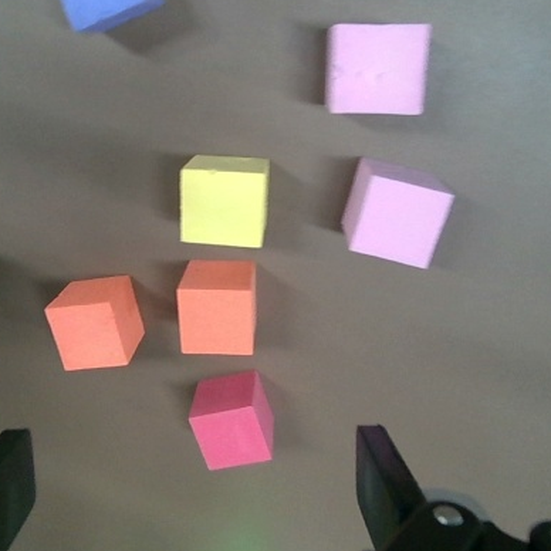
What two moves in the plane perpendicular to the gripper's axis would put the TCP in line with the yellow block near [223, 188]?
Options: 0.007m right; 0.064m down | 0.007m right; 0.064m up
0.007m right; 0.064m up
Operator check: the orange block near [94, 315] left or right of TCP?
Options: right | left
left
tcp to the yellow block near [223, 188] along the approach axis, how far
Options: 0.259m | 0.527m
0.259m
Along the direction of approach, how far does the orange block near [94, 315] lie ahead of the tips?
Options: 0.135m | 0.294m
0.294m
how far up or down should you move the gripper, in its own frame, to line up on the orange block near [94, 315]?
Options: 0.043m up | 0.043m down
0.043m down
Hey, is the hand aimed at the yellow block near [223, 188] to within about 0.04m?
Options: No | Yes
No
